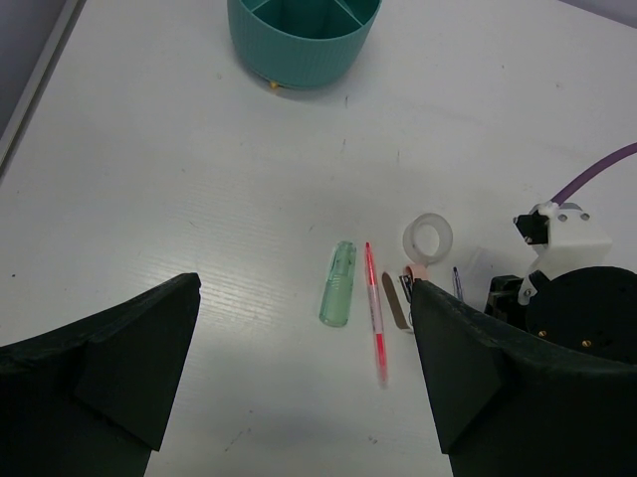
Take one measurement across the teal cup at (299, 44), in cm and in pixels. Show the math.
Real size ≈ 12.8 cm
Endpoints: (234, 44), (362, 44)
Apparent size = 362 - 234 = 128 px
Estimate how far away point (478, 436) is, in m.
0.086
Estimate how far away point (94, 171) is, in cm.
37.4
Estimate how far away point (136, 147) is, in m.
0.387
